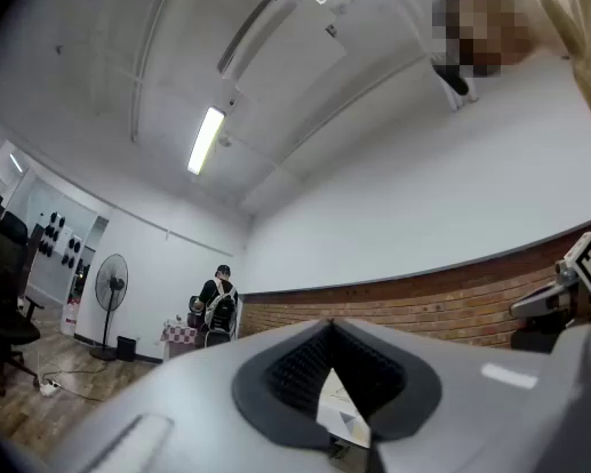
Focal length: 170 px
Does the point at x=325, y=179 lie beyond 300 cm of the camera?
nope

